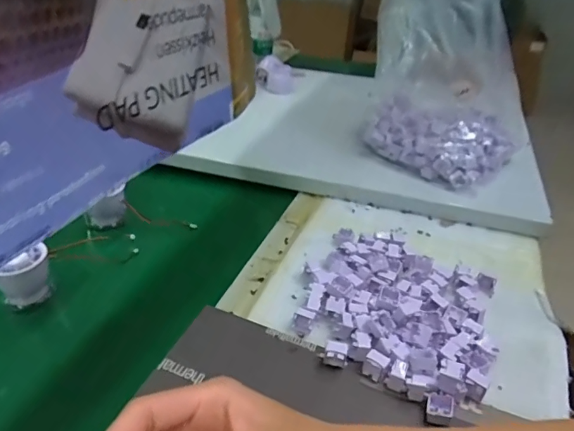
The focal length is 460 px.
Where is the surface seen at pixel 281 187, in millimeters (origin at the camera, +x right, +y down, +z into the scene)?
(-8, -44, 709)

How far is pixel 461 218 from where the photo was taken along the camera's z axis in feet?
2.099

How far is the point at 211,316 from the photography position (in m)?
0.462

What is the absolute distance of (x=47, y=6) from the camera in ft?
0.593

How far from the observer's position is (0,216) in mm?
180

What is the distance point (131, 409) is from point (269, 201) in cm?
50.8

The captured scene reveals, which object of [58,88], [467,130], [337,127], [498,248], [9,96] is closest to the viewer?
[9,96]

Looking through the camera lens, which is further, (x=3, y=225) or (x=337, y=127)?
(x=337, y=127)

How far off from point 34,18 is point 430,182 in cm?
59.8

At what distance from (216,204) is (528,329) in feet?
1.492

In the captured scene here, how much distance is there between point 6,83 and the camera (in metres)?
0.171

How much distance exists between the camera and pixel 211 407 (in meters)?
0.235

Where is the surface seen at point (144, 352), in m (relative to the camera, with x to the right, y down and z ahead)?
(-0.248, 0.237, 0.797)

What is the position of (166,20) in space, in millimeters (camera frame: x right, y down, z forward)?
(-65, -105, 248)

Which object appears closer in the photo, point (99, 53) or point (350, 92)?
point (99, 53)

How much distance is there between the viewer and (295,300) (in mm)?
503

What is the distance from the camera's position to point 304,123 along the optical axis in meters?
1.043

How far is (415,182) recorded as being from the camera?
2.322 ft

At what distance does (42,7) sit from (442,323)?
0.408m

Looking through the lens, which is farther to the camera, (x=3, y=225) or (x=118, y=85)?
(x=118, y=85)

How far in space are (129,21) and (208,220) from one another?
1.691 feet

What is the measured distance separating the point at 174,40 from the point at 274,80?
2.722 feet

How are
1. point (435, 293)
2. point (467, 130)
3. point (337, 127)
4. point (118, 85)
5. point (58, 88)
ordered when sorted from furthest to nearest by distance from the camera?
1. point (337, 127)
2. point (467, 130)
3. point (435, 293)
4. point (118, 85)
5. point (58, 88)
